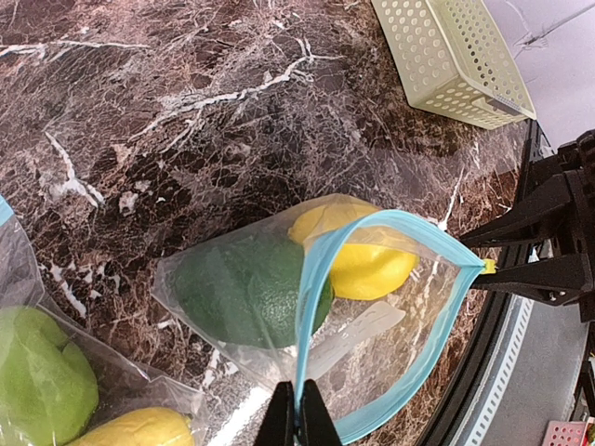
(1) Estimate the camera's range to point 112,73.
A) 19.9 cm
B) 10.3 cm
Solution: A
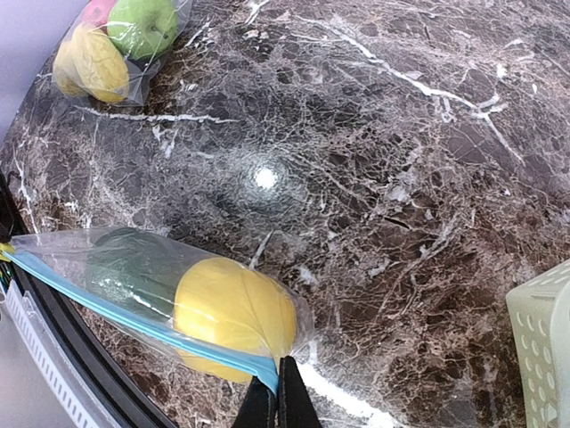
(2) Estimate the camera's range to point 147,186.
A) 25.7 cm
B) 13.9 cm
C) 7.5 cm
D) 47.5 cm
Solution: A
